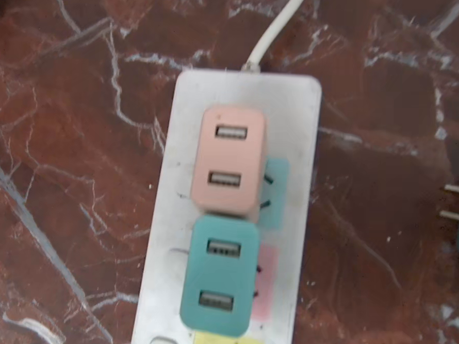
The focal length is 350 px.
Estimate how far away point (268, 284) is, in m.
0.170
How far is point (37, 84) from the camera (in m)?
0.251
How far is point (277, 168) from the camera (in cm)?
17.8
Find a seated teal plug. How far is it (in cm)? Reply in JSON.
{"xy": [222, 273], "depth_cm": 12.9}
